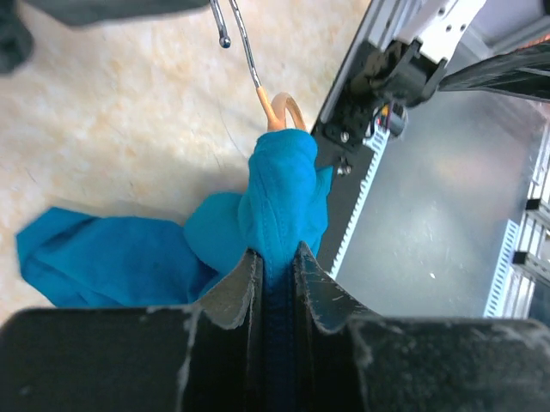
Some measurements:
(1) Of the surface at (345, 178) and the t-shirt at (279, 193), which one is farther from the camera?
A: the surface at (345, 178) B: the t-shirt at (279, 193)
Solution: A
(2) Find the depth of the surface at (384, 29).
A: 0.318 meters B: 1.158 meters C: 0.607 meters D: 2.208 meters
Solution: C
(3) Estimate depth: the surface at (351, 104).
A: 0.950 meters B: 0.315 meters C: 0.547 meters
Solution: C
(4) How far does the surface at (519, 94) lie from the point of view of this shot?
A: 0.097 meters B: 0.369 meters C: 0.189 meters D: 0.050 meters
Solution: C
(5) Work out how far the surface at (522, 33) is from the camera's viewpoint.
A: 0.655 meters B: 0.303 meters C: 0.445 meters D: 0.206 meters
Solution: A
